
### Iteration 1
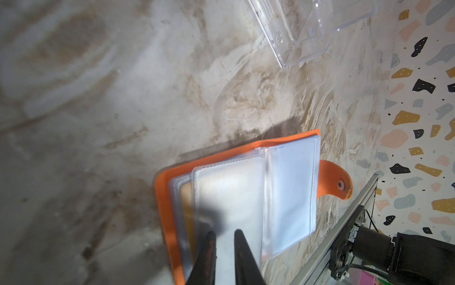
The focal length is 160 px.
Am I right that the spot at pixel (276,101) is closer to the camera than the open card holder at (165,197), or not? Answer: no
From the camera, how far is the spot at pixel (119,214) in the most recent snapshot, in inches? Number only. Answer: 2.9
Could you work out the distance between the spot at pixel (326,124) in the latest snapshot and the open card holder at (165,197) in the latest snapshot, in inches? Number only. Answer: 8.3

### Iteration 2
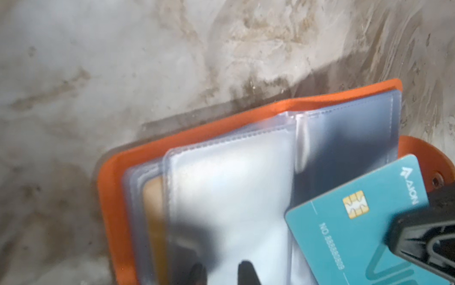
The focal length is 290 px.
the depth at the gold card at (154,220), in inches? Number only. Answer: 3.5
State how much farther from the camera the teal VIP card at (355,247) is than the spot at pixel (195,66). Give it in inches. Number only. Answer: 1.4
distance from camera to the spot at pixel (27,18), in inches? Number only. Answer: 2.5
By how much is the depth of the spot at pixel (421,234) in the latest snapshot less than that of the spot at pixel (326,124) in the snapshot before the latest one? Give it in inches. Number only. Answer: 3.4

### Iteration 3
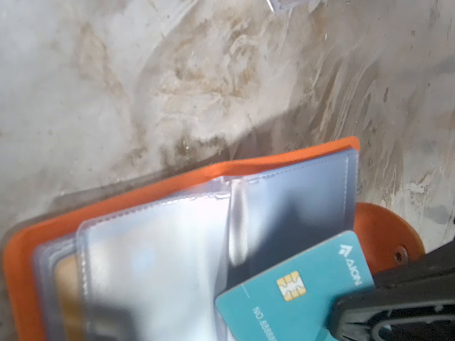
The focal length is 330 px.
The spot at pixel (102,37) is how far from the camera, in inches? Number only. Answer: 3.3

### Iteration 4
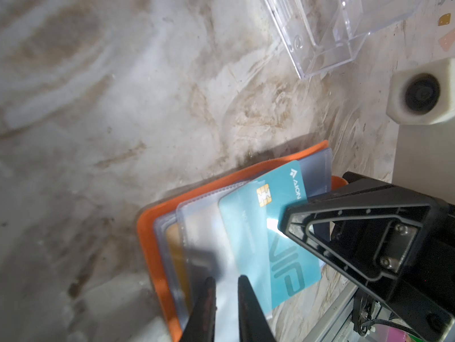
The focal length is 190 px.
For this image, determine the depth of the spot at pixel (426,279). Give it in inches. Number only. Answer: 4.2

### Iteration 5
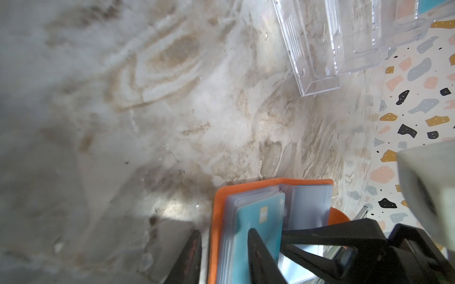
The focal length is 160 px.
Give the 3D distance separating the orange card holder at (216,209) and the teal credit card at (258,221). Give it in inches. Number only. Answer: 1.4
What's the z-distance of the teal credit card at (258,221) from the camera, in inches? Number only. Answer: 4.5
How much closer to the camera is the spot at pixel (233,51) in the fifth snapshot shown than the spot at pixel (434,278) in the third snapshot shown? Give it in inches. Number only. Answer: 1.5
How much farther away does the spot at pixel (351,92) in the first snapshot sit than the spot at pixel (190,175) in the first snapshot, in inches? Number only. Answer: 6.6
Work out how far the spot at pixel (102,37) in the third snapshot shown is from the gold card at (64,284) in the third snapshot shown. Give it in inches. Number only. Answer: 2.4
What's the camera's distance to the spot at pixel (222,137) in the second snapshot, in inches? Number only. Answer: 3.8
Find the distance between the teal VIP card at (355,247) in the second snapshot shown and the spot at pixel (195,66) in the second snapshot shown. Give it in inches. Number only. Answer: 3.9
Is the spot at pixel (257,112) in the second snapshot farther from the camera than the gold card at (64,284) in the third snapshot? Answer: yes
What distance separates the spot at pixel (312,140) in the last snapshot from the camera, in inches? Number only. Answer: 7.5
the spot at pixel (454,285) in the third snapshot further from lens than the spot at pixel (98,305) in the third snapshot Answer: yes
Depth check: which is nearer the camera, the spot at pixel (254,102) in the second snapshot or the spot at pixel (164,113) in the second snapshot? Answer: spot at pixel (164,113) in the second snapshot
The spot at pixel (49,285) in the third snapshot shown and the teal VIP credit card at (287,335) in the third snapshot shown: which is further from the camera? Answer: teal VIP credit card at (287,335) in the third snapshot shown
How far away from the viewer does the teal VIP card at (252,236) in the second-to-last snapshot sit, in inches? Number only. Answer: 4.2
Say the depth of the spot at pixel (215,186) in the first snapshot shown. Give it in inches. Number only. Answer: 3.7
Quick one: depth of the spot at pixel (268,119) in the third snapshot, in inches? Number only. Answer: 5.9
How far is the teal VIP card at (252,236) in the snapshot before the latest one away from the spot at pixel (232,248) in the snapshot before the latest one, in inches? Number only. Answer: 0.5
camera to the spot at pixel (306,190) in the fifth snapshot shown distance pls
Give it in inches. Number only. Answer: 5.7
